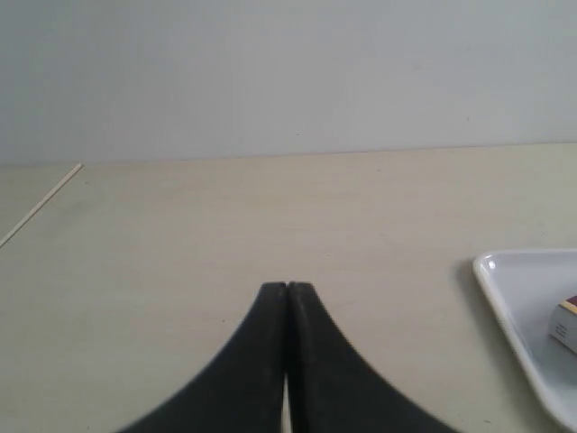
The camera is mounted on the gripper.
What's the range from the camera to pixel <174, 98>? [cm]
64.7 cm.
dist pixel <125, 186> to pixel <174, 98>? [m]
0.145 m.
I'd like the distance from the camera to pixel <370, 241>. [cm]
48.1 cm.
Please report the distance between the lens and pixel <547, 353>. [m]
0.337 m.
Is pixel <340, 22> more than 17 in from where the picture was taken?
Yes.
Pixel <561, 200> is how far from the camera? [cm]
52.3 cm.
